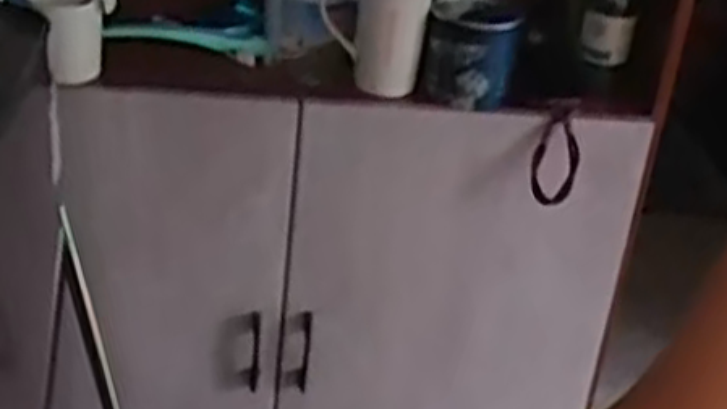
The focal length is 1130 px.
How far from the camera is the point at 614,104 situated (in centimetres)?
138.2

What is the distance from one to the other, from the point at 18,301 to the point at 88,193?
0.294 metres

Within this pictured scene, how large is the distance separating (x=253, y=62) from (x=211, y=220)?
20.3 cm

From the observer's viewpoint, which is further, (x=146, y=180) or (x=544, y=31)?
(x=544, y=31)

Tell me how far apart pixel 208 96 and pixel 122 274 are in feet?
0.799

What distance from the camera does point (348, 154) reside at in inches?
51.79

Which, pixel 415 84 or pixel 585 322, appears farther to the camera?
pixel 585 322

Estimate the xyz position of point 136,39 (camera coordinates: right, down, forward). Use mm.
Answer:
(-263, -192, 1314)

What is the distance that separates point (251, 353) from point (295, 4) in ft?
1.510

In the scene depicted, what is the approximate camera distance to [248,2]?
4.649 feet

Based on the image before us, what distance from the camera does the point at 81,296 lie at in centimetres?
132.2

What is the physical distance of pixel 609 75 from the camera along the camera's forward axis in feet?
4.554

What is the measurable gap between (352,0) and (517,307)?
17.52 inches

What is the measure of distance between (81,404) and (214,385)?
17.0 cm

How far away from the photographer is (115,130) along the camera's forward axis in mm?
1260

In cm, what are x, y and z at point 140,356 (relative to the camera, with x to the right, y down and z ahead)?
(-28.1, 19.1, 142.8)

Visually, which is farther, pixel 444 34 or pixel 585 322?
pixel 585 322

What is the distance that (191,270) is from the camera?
141.6 cm

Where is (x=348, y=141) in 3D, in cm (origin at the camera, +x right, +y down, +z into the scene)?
(-1.7, -7.4, 131.3)

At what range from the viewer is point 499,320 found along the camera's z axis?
1465mm

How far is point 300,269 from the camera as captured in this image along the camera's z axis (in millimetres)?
1387
